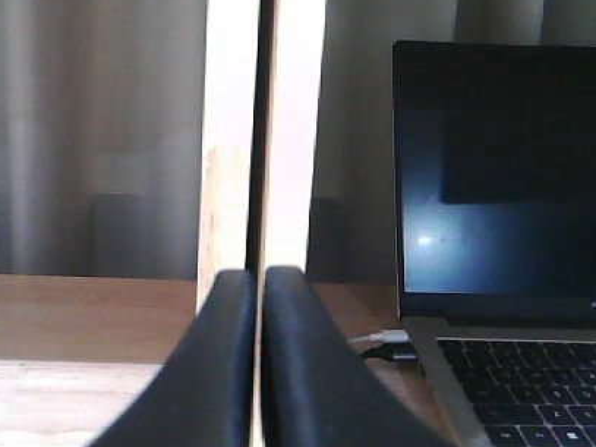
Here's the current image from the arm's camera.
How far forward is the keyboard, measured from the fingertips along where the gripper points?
~24.9 cm
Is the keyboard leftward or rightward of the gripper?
Right
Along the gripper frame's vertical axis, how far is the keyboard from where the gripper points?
23.8 cm down
